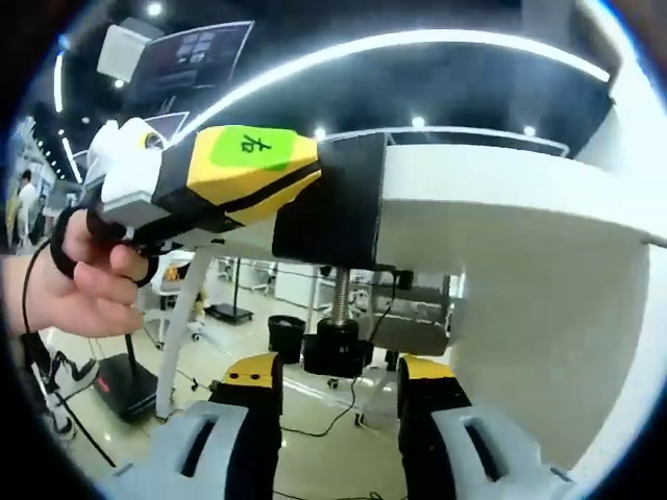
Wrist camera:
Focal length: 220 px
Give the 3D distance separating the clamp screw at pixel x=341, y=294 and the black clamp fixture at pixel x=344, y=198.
Around 4.6cm.

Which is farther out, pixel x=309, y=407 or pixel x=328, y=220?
Pixel x=309, y=407 is farther.

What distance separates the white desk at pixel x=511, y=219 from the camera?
Roughly 6.7cm from the viewpoint.

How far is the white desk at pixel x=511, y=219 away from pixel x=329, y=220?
Approximately 7.2cm.

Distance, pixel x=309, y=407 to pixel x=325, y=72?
Looks like 314.8cm.

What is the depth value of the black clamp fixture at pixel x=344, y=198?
Close to 8.0cm.

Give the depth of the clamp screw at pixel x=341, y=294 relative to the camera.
Approximately 10.3cm.

